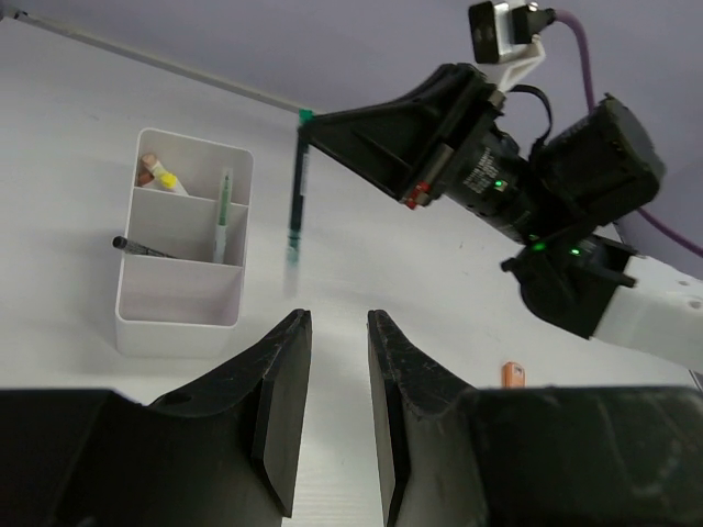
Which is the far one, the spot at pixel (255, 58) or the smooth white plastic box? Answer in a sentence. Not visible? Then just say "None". For the spot at pixel (255, 58) versus the smooth white plastic box, the deeper object is the spot at pixel (255, 58).
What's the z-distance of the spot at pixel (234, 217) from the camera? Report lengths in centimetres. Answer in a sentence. Looking through the camera, the spot at pixel (234, 217) is about 38.1 centimeters away.
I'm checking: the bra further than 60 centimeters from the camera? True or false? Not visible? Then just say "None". None
